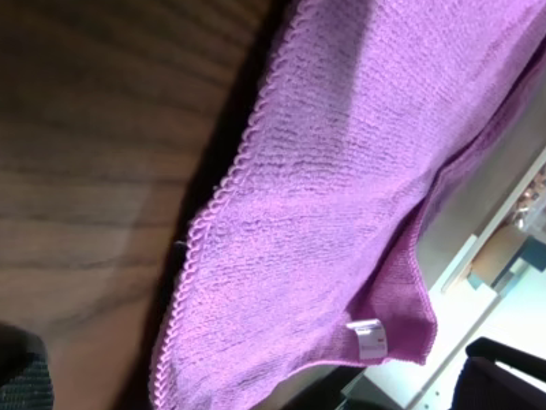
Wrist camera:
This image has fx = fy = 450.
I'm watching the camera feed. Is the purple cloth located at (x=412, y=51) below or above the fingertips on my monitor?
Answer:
The purple cloth located at (x=412, y=51) appears above the fingertips in the camera image.
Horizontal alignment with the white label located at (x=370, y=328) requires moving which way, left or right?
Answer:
It's right for the white label located at (x=370, y=328).
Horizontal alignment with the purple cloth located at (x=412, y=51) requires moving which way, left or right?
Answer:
It's right for the purple cloth located at (x=412, y=51).
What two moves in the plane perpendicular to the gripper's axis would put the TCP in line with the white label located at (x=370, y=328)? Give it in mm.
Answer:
It's 79 mm to the right and 114 mm down in the gripper's frame.
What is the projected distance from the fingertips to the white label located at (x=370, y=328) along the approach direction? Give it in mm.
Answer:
I'd say 153 mm.
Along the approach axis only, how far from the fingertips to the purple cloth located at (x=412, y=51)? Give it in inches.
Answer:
I'd say 3.2 in.
